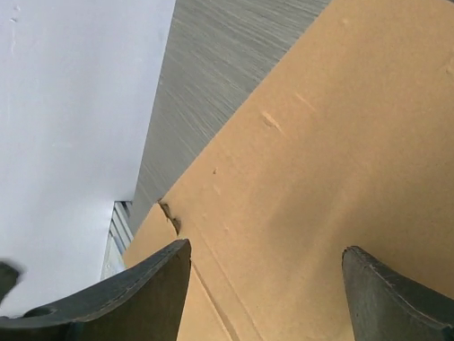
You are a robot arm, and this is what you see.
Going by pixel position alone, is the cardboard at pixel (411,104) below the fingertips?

No.

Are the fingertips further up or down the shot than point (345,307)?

The fingertips are further up in the shot.

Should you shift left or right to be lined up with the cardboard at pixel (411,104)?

Right, no doubt.

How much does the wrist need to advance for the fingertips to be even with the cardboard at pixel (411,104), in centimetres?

5.7 centimetres ahead.

